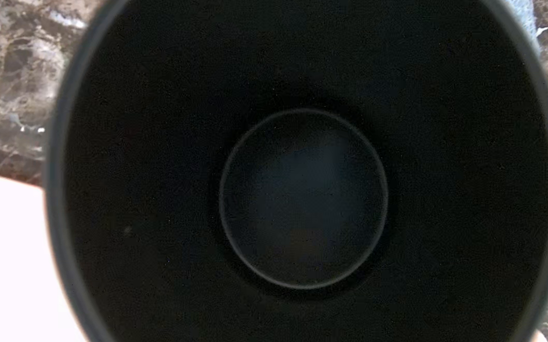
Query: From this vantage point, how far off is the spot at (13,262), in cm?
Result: 19.9 centimeters.
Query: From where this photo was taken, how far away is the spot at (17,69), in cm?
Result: 20.1 centimeters.
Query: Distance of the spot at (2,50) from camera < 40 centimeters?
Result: Yes.
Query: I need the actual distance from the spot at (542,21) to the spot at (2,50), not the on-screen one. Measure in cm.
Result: 31.7 centimeters.
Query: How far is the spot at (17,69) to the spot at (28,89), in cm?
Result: 1.1 centimeters.
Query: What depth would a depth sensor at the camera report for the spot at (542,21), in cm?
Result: 20.8 centimeters.
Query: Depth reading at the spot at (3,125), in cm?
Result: 20.1 centimeters.
